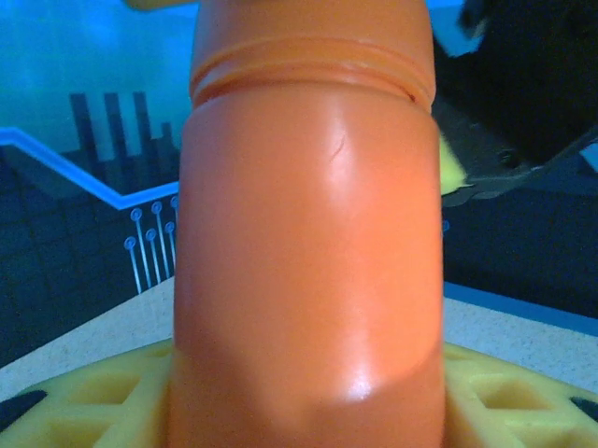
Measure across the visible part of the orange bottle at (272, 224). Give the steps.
Actual size ≈ 4.4 cm
Opposite edges: (178, 224), (440, 224)
Apparent size = 440 - 178 = 262 px
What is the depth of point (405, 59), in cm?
5.8
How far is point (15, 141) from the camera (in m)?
0.391
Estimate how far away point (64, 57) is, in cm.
41.7
